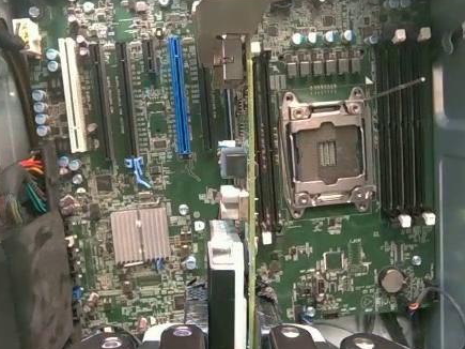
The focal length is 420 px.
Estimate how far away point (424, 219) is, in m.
0.34
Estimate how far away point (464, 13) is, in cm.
29.8
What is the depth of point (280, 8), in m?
0.33
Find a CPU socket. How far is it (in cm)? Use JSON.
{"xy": [327, 138], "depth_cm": 34.0}
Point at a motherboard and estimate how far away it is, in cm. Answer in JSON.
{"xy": [151, 141], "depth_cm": 33.6}
